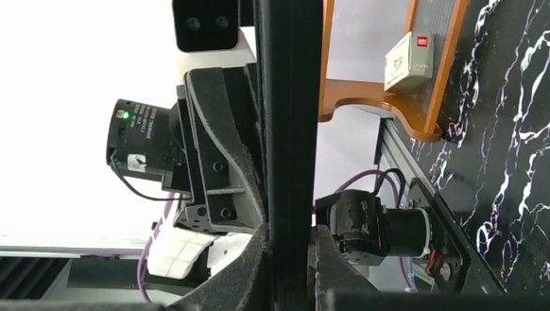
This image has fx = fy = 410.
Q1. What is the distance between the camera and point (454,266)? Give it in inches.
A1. 16.8 in, roughly.

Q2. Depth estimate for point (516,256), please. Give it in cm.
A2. Somewhere near 32.0 cm.

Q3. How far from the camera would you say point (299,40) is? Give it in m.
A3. Looks like 0.081 m.

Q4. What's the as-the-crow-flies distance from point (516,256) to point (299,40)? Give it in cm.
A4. Approximately 32.8 cm.

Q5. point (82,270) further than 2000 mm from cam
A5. No.

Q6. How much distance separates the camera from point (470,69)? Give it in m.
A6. Close to 0.435 m.

